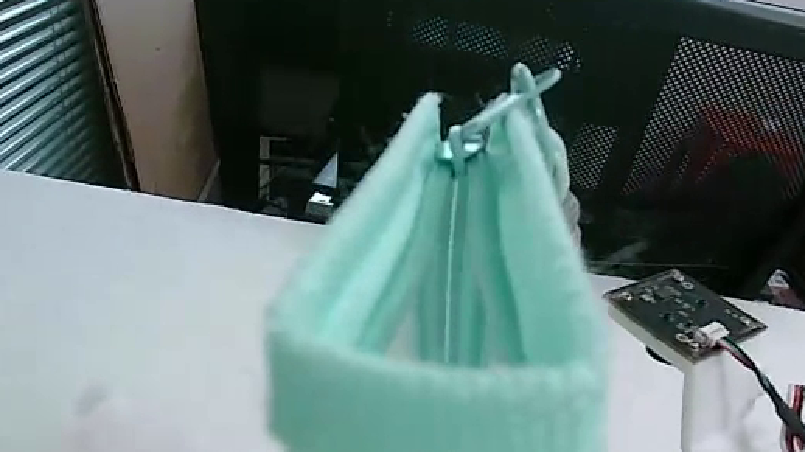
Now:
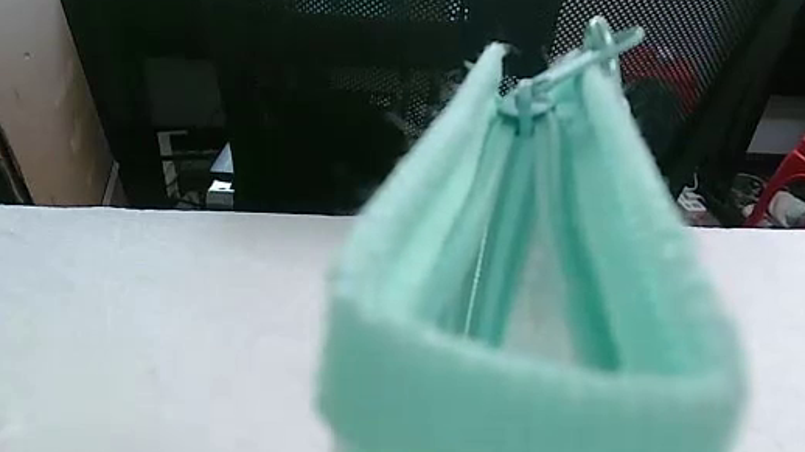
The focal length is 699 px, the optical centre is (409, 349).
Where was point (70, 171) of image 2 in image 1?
[176, 163]
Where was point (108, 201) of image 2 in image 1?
[204, 195]
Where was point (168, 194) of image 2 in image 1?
[259, 196]
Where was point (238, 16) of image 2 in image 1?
[370, 42]
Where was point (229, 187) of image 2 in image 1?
[328, 200]
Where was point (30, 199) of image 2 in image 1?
[137, 185]
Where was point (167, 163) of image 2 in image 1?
[263, 167]
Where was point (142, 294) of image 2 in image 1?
[244, 293]
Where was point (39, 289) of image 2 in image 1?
[152, 275]
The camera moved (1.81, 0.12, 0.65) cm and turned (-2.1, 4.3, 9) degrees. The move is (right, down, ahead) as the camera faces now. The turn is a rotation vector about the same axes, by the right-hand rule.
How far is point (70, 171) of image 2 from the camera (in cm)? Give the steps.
Match in image 1: (176, 163)
Lens distortion: small
With the camera's turn undone = (176, 163) rotated by (2.1, -4.3, -9) degrees = (84, 174)
Parallax in x = 84 - 70 = 14 px
Pixels from centre = 84 - 409 = -325 px
Depth = (focal length * move right - pixels from centre * move ahead) / parallax = (699 * 1.81 - (-325) * 0.65) / 14 = (1265.19 - (-211.25)) / 14 = 1476.44 / 14 = 105.5 cm
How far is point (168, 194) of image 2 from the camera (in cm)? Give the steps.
Match in image 1: (259, 196)
Lens distortion: small
With the camera's turn undone = (259, 196) rotated by (2.1, -4.3, -9) degrees = (177, 196)
Parallax in x = 177 - 168 = 9 px, too small to triangulate
Depth ≈ 152.6 cm
